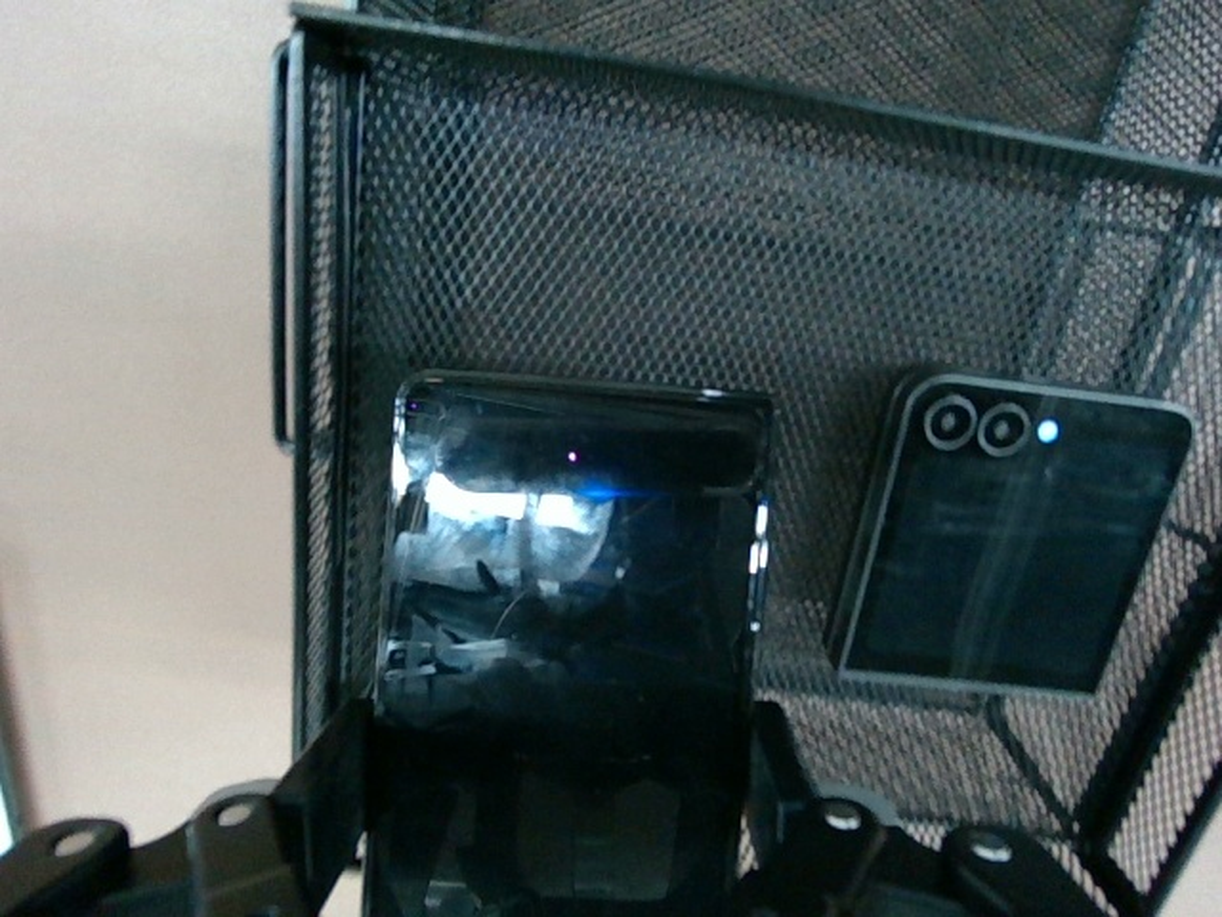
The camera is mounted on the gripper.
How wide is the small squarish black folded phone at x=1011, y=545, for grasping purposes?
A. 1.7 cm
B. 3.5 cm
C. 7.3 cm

C

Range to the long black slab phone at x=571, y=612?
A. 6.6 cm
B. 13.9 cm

B

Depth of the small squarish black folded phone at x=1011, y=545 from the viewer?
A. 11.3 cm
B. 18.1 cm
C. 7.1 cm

B

